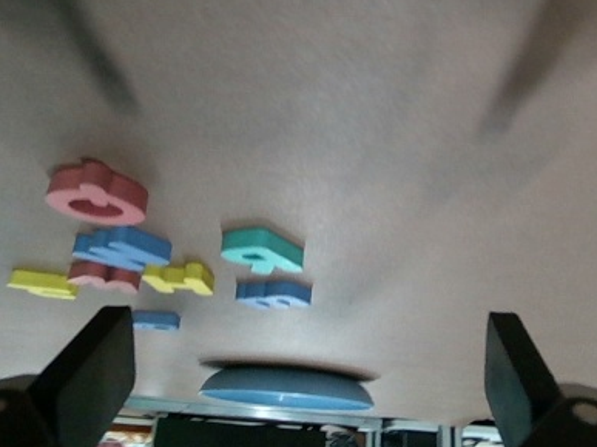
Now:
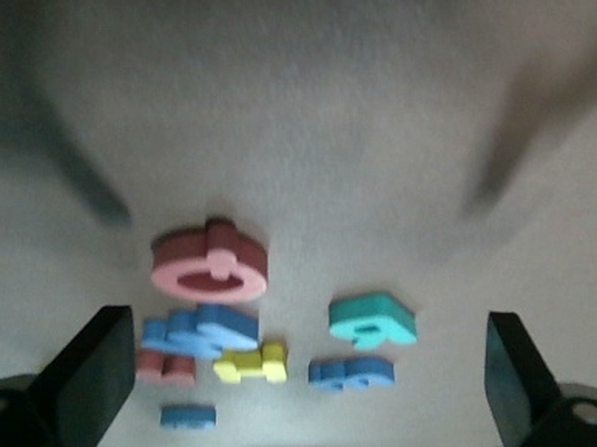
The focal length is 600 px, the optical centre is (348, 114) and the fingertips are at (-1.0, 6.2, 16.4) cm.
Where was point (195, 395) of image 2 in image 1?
[144, 301]
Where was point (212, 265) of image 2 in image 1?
[89, 195]
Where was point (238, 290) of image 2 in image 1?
[121, 217]
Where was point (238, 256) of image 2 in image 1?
[107, 190]
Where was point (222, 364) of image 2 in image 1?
[150, 276]
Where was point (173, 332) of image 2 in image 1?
[93, 246]
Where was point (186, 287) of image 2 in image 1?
[77, 210]
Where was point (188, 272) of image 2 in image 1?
[75, 198]
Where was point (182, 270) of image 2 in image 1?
[69, 197]
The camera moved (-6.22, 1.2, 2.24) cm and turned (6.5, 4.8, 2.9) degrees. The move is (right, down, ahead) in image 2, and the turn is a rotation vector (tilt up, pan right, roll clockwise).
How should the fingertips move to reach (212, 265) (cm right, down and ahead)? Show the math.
Match in image 1: (89, 195)
Lens distortion: small
Without the rotation = (89, 195) rotated by (-6.5, -4.8, -2.9) degrees = (26, 286)
Disparity in x = 26 - 212 = -186 px
Pixels from centre = 26 - 348 = -322 px
Depth = (focal length * move right - pixels from centre * move ahead) / disparity = (600 * (-6.22) - (-322) * 2.24) / (-186) = (-3732 - (-721.28)) / (-186) = -3010.72 / (-186) = 16.2 cm
Right of the camera = (x - centre x) * depth / focal length = (212 - 348) * 16.2 / 600 = -3.7 cm
Down from the camera = (y - centre y) * depth / focal length = (265 - 114) * 16.2 / 600 = 4.1 cm
From the fingertips = (right, down, depth) - fingertips = (-3.7, 4.1, 16.2) - (-1.0, 6.2, 16.4) = (-2.7, -2.1, -0.2) cm
Between the fingers? no
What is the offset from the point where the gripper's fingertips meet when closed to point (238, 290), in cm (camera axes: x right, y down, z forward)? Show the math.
Match in image 1: (121, 217)
Lens distortion: small
Without the rotation = (121, 217) rotated by (-6.5, -4.8, -2.9) degrees = (62, 308)
Disparity in x = 62 - 238 = -176 px
Pixels from centre = 62 - 348 = -286 px
Depth = (focal length * move right - pixels from centre * move ahead) / disparity = (600 * (-6.22) - (-286) * 2.24) / (-176) = (-3732 - (-640.64)) / (-176) = -3091.36 / (-176) = 17.6 cm
Right of the camera = (x - centre x) * depth / focal length = (238 - 348) * 17.6 / 600 = -3.2 cm
Down from the camera = (y - centre y) * depth / focal length = (290 - 114) * 17.6 / 600 = 5.2 cm
From the fingertips = (right, down, depth) - fingertips = (-3.2, 5.2, 17.6) - (-1.0, 6.2, 16.4) = (-2.2, -1.0, 1.2) cm
Between the fingers? maybe
